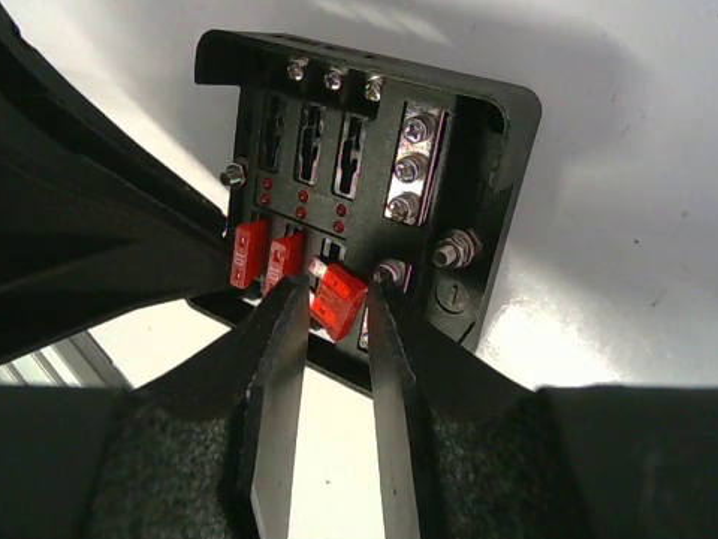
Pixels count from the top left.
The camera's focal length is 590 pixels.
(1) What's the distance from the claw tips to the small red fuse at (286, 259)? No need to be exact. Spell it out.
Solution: Two centimetres
